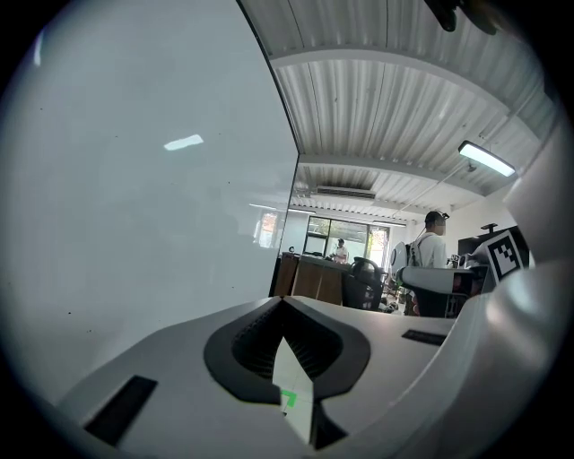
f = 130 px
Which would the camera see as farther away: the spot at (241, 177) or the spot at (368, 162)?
spot at (368, 162)
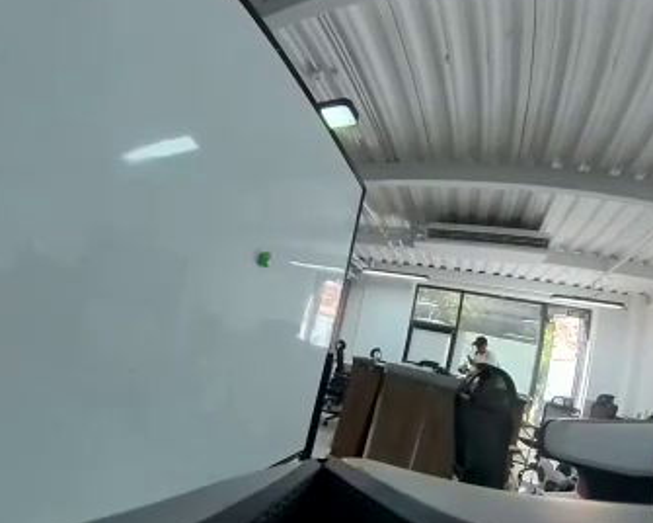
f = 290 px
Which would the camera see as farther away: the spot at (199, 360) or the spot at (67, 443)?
spot at (199, 360)
